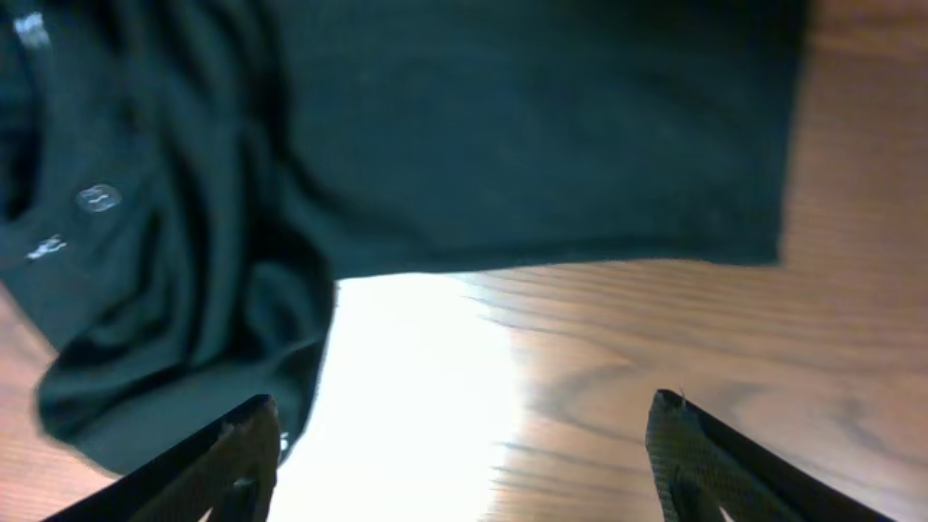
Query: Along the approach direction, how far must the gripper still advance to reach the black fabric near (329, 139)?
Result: 173 millimeters
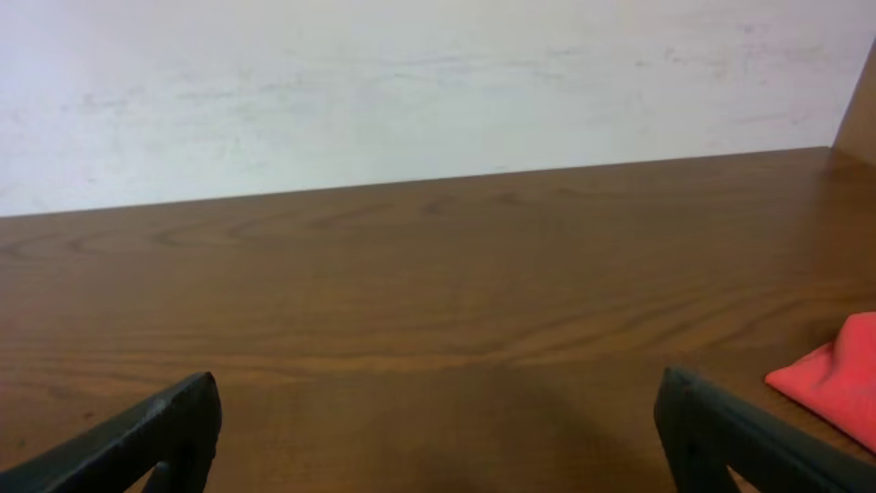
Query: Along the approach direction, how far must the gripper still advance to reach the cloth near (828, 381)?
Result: 135 millimeters
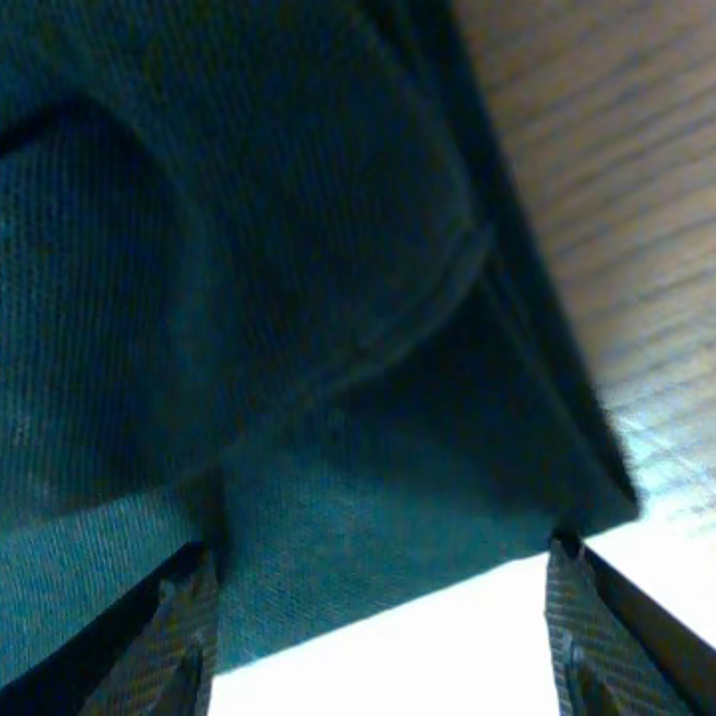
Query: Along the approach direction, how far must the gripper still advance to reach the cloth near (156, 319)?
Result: 11 millimeters
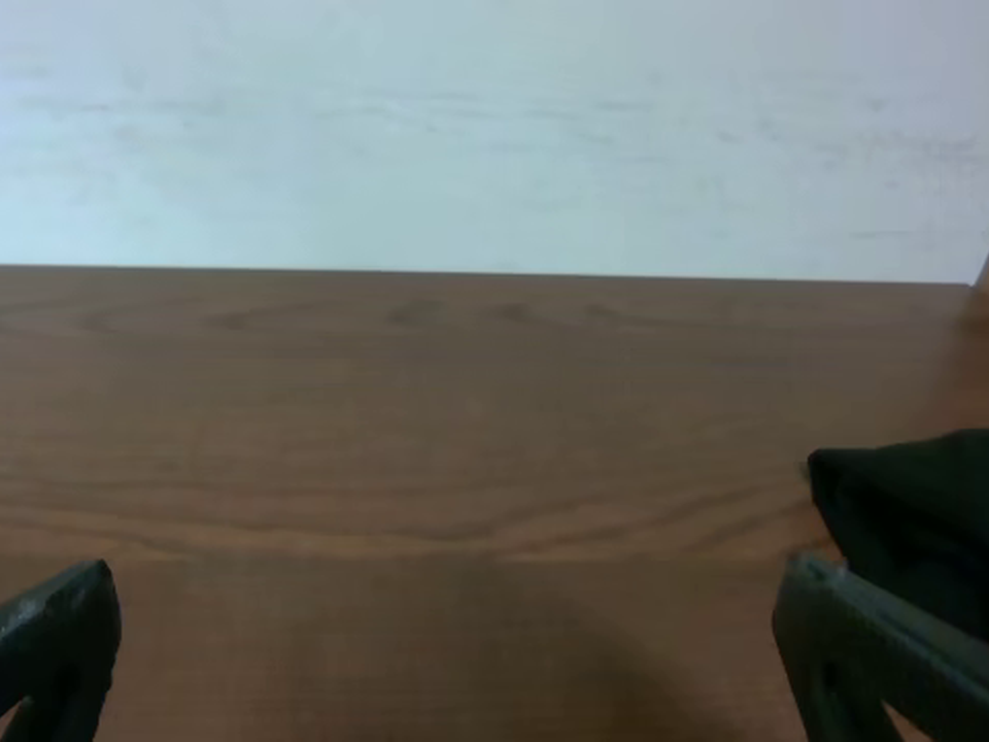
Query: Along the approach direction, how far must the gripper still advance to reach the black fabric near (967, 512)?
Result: 158 millimeters
